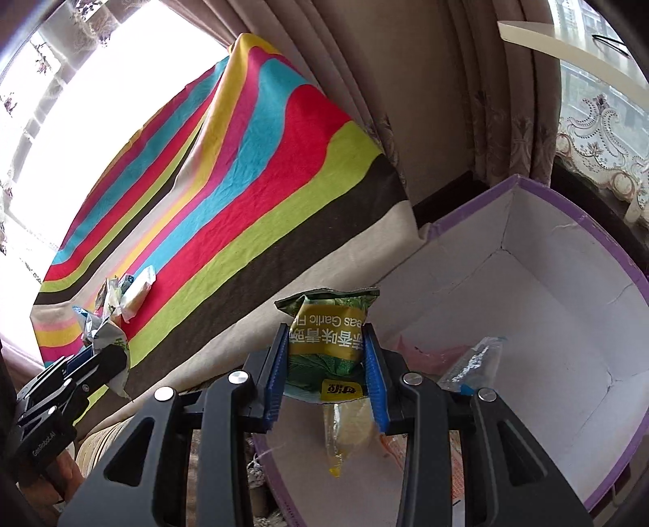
Seen from the camera, the surface at (322,254) lies at a depth of 17 cm.
Seen from the camera, the surface at (286,202) lies at a depth of 22 cm.
Seen from the camera, the surface at (336,277) lies at a depth of 16 cm.
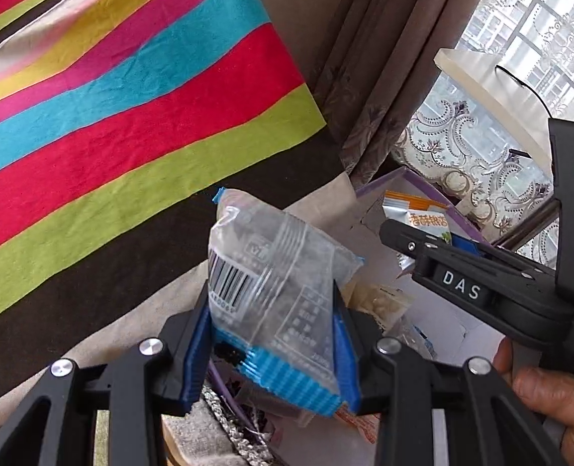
Seen from the camera, the surface at (321,319) lies at a depth of 10 cm.
Seen from the camera, the surface at (206,344) lies at a depth of 9 cm.
Seen from the camera, the surface at (281,349) lies at a depth of 10 cm.
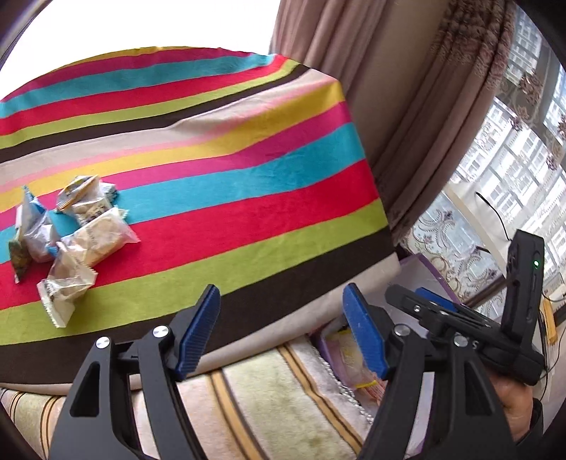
Seen from the camera, the surface at (394,173) lies at a depth of 75 cm.
Seen from the camera, the surface at (405,226) lies at a depth of 79 cm.
Seen from the camera, the surface at (146,191) lies at a depth of 24 cm.
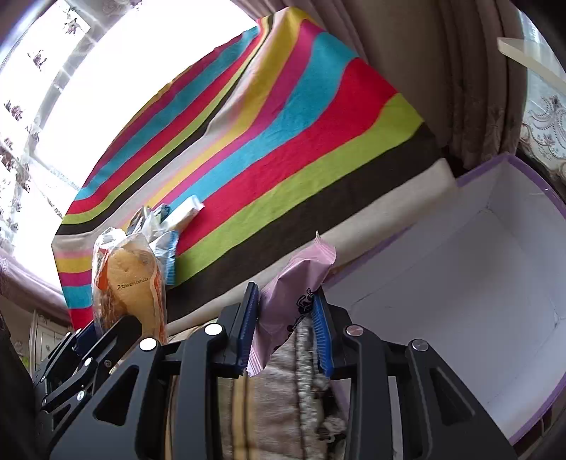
Seen from the camera, the surface at (420,262) lies at a depth of 25 cm.
Seen from the camera, the surface at (269,51) lies at a depth of 26 cm.
Seen from the camera, the surface at (282,264) lies at a depth of 19 cm.
